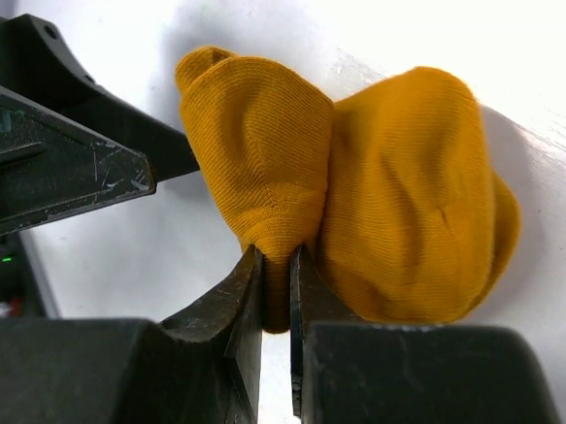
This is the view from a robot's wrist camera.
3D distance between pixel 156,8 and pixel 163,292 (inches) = 7.4
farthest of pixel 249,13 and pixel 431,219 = pixel 249,13
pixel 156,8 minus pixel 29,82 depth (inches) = 2.2
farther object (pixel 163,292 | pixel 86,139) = pixel 163,292
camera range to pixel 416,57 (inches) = 5.1
